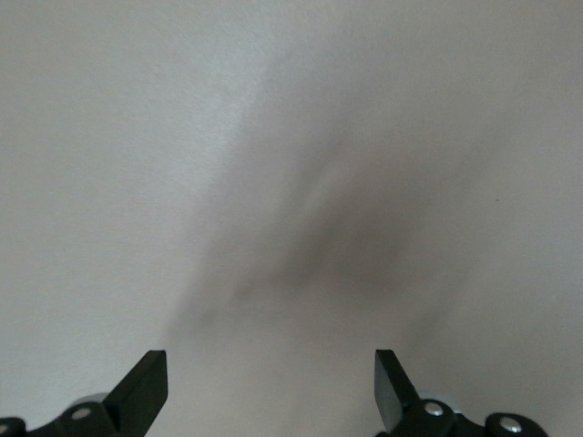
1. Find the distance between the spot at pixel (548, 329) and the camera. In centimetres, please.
23 centimetres
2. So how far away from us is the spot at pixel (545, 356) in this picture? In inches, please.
9 inches
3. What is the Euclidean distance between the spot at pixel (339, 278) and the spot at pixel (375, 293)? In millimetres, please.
26 millimetres
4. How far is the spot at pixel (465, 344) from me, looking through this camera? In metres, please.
0.23 metres
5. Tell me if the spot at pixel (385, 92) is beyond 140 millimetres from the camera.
yes
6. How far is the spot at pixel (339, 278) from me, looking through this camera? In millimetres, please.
216 millimetres
